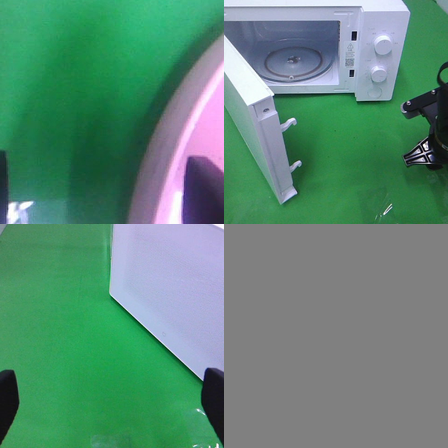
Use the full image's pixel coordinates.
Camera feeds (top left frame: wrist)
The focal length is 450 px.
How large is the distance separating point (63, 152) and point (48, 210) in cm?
1.9

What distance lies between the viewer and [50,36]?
0.459 feet

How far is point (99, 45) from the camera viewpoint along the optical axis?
147mm

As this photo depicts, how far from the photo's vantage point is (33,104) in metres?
0.14

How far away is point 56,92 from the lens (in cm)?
14.4

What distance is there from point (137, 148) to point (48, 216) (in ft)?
0.12

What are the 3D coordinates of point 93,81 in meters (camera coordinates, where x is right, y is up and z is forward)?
(-0.006, 0.010, 0.148)

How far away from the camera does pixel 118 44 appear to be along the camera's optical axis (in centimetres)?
14.9

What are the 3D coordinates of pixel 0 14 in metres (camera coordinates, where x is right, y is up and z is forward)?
(-0.033, 0.029, 0.132)

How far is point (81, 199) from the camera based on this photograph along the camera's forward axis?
5.94 inches

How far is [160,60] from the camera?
0.16m

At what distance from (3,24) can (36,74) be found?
0.72 inches

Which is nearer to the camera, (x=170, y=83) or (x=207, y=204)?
(x=207, y=204)

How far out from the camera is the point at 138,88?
6.09 inches

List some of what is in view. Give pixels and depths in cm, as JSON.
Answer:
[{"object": "pink plate", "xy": [217, 138], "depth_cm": 16.6}]

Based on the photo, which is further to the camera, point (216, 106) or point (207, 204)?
point (216, 106)
